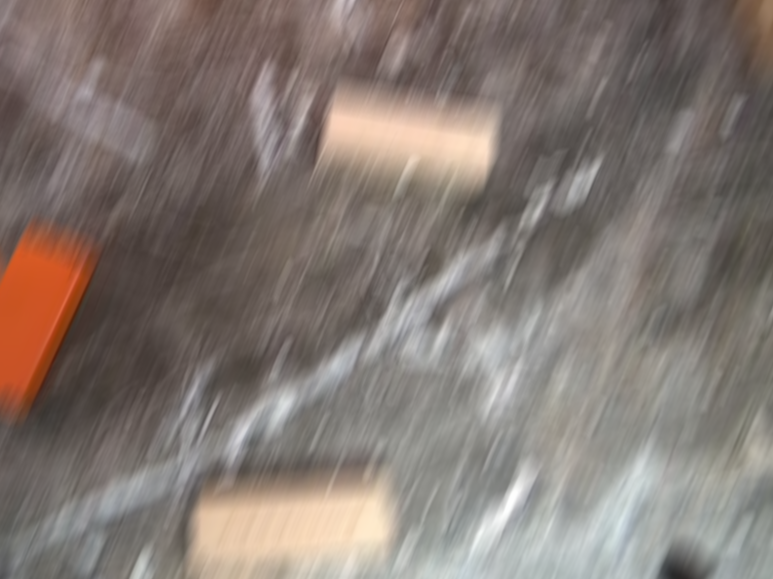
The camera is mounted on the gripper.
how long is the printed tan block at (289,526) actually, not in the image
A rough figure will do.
The object referred to as the printed tan block at (289,526) is roughly 7 centimeters long.
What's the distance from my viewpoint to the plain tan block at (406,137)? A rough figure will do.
The plain tan block at (406,137) appears at a camera distance of 29 centimeters.
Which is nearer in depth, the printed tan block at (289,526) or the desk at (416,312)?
For the printed tan block at (289,526) versus the desk at (416,312), closer to the camera is the printed tan block.
